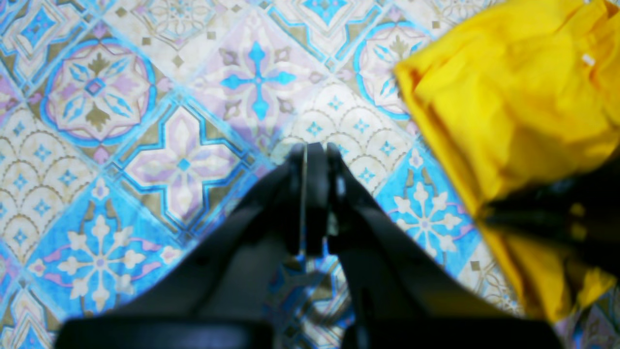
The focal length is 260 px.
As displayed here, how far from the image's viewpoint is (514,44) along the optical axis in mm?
224

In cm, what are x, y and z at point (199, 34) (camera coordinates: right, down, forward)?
(-9.7, -11.9, 21.9)

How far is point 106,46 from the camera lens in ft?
0.709

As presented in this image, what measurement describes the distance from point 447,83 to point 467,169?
7.3 centimetres

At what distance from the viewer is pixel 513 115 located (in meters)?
0.216

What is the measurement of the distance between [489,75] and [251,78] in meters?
0.200

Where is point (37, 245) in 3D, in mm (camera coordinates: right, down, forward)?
(-212, 52, 196)

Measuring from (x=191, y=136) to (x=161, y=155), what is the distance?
0.027m

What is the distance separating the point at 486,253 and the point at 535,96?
0.452 feet

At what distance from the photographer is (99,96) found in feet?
0.692

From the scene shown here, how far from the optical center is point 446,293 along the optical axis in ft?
0.177

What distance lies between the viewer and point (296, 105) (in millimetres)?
213

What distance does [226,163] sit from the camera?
0.206 meters

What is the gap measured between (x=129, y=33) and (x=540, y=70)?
13.68 inches

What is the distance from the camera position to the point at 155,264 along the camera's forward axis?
19.5 centimetres

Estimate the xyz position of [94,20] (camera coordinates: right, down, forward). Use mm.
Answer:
(-187, -133, 219)

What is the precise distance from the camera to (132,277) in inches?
7.63

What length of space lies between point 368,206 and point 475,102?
0.191 meters
